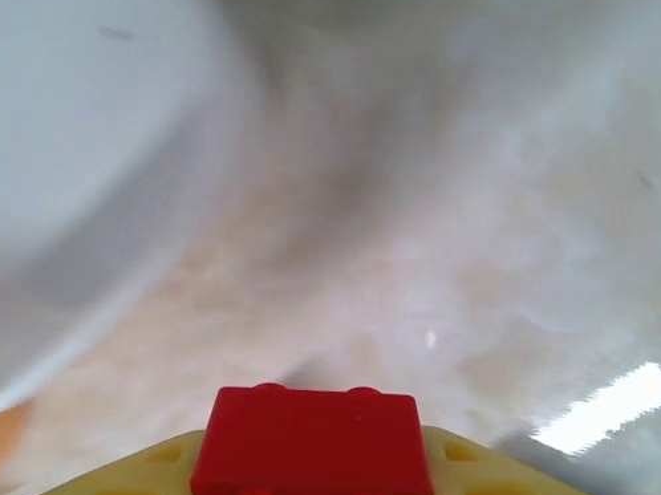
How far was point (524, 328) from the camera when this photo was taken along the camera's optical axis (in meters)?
0.173

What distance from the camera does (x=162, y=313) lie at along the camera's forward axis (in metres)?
0.203

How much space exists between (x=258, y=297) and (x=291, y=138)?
5.9 cm

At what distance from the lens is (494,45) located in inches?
6.40

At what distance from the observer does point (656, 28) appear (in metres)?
0.153

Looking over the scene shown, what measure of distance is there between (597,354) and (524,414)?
0.031m

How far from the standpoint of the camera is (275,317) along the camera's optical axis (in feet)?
0.632

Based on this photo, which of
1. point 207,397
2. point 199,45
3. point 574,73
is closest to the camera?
point 574,73

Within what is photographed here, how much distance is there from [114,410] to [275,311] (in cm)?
8.8

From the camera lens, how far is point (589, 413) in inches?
6.80

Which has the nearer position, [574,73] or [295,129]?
[574,73]

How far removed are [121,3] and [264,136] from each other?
0.230ft

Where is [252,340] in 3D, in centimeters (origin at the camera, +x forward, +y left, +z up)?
(19.6, 3.0, -3.5)

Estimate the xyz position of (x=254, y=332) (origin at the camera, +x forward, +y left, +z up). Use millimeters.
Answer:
(196, 29, -32)

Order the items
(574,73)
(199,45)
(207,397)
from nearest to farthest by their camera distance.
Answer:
(574,73)
(199,45)
(207,397)

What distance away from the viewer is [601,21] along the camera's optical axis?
0.155m

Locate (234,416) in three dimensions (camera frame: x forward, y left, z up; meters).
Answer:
(0.073, 0.014, -0.024)

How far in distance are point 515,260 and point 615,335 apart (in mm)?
39

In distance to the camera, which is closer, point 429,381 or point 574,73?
point 574,73

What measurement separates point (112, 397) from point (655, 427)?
0.202m

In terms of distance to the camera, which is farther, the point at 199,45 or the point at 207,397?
the point at 207,397

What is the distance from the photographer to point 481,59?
0.164 m

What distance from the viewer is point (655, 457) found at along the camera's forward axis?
17.0cm
